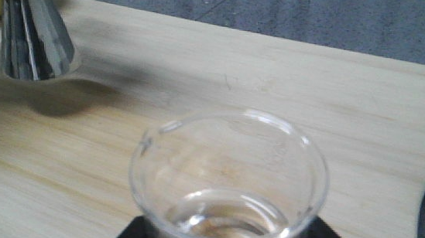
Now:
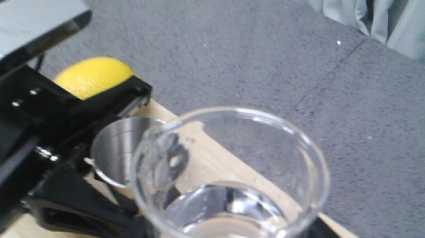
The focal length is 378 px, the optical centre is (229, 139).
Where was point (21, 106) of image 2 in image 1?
moved
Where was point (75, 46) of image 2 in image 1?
out of view
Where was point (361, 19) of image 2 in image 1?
out of view
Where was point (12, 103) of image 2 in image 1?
moved
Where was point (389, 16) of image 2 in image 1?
out of view
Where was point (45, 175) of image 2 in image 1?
moved
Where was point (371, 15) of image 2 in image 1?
out of view
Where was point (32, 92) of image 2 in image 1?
moved
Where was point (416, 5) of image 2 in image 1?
out of view
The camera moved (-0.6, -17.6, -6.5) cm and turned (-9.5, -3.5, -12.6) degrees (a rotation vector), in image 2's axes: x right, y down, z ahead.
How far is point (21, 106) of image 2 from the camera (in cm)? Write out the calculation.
Same point in image 1: it moved, so can't triangulate
Estimated depth: about 20.0 cm
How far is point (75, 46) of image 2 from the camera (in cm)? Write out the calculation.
Same point in image 1: out of view, so can't triangulate
Estimated depth: about 46.9 cm
